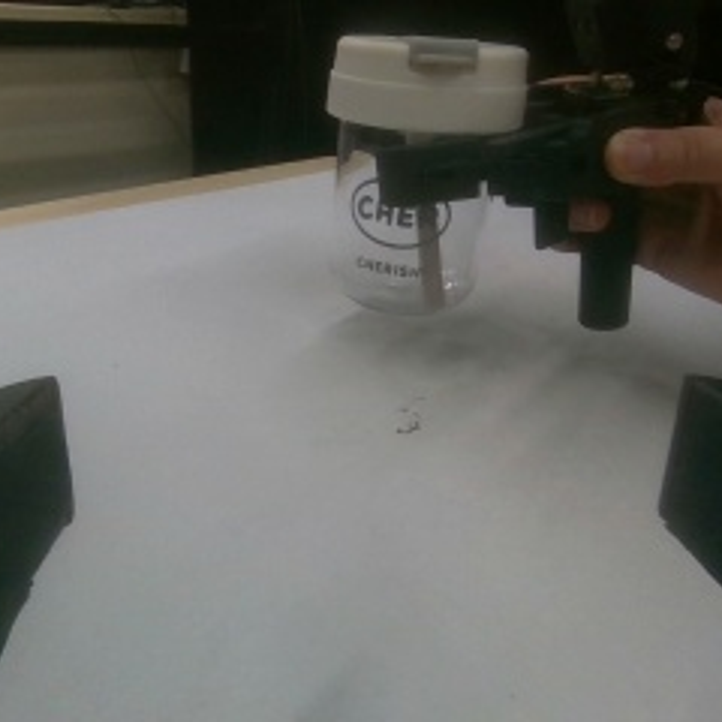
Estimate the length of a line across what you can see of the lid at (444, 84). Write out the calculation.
Physical span ~ 7.8 cm
Edge pixels: (329, 84), (524, 84)
Span in the image = 524 - 329 = 195 px
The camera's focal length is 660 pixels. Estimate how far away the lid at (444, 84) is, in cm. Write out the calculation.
Distance from the camera = focal length * physical span / span in the image = 660 * 7.8 / 195 = 26.4 cm
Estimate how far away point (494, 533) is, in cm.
21.8
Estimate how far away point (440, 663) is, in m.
0.173
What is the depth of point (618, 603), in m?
0.195
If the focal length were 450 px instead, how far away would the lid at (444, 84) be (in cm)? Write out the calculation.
Distance from the camera = focal length * physical span / span in the image = 450 * 7.8 / 195 = 18.0 cm
